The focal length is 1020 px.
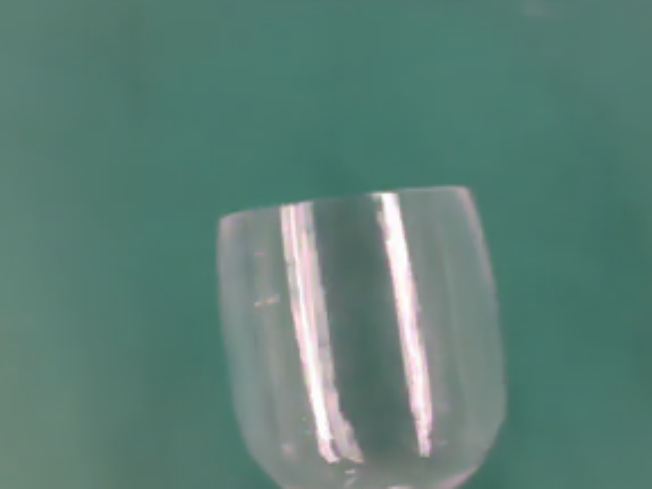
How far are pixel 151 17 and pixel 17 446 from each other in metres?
0.165

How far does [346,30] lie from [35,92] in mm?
118

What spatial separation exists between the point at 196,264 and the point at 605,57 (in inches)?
6.55

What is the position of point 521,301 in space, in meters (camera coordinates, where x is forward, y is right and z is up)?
(0.365, 0.070, -0.020)

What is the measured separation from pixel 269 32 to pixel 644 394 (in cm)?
18.8

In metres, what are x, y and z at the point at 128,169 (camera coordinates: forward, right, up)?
(0.383, -0.073, 0.028)

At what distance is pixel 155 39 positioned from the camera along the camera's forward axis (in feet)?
1.266

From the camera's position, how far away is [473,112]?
0.371 meters

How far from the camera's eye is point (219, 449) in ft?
1.222

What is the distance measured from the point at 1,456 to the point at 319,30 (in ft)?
0.637

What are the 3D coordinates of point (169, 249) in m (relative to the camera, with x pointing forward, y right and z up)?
(0.380, -0.057, -0.002)

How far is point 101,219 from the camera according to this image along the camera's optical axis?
0.383 metres

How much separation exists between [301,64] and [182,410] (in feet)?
0.438

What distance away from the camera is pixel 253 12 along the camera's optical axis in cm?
38.3

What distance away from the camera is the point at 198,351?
376 millimetres

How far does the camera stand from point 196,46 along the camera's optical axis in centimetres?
38.4

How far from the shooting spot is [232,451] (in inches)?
14.65

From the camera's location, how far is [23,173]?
1.271 ft
